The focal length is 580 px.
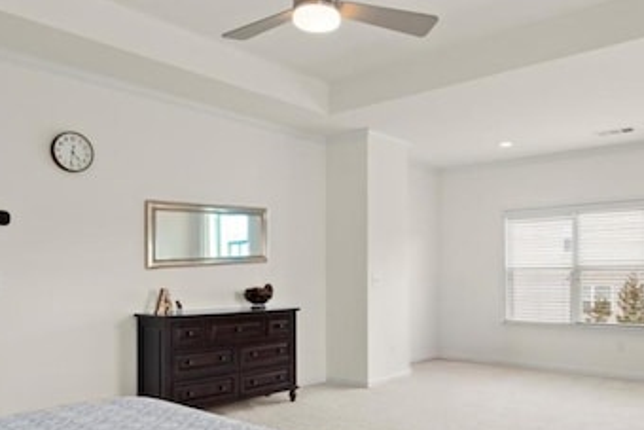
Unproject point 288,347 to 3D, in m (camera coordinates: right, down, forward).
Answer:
(-0.30, 1.23, 5.28)

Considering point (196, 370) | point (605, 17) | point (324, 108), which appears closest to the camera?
point (605, 17)

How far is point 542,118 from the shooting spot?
5373 millimetres

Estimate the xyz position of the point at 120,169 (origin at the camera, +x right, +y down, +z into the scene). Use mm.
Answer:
(-1549, -330, 4686)

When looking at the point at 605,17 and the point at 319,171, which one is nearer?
the point at 605,17

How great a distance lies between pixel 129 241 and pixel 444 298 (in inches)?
178

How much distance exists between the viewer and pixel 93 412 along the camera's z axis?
2194mm

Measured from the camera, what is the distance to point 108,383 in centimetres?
443

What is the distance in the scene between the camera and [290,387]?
5214mm

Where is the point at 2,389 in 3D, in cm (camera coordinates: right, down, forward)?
(-209, 116, 386)

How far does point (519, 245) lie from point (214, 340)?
4.24m

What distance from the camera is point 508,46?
424cm

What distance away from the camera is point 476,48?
442 centimetres

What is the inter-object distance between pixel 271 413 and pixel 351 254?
1951 mm

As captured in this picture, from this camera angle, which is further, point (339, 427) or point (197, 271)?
point (197, 271)

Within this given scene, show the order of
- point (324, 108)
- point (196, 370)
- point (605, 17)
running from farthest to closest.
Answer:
point (324, 108), point (196, 370), point (605, 17)

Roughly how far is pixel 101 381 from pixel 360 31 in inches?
127

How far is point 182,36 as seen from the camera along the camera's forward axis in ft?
14.4

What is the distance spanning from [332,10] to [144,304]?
2952mm

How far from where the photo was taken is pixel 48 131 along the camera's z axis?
4296mm

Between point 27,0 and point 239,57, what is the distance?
154 cm

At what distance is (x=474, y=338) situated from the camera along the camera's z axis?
24.3 ft

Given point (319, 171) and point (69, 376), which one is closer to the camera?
point (69, 376)
